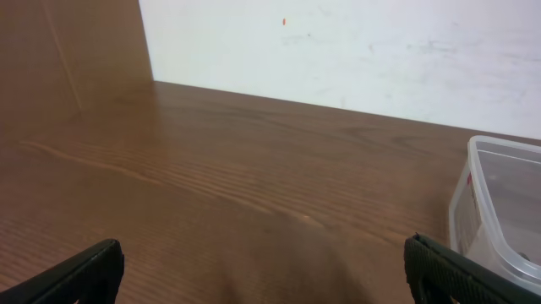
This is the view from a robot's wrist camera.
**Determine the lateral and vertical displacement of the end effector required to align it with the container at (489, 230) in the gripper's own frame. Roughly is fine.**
right 17 centimetres / down 7 centimetres

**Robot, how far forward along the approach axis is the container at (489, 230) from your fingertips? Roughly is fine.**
about 9 centimetres

